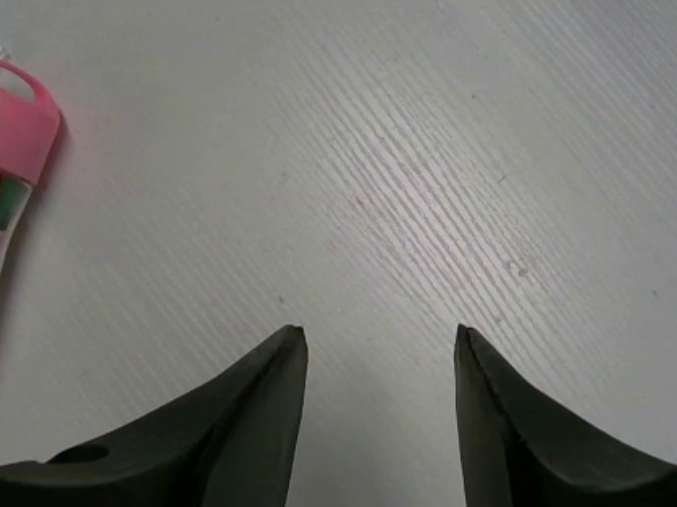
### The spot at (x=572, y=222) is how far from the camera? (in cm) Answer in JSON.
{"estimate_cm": 26.3}

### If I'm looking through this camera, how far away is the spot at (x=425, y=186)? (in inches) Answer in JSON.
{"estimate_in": 10.6}

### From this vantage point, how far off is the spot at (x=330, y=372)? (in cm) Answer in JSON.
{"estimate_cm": 26.2}

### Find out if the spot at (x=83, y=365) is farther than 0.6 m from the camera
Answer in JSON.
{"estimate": false}

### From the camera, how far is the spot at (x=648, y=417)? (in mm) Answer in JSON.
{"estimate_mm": 250}

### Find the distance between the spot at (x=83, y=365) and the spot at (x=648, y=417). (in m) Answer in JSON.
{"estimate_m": 0.235}

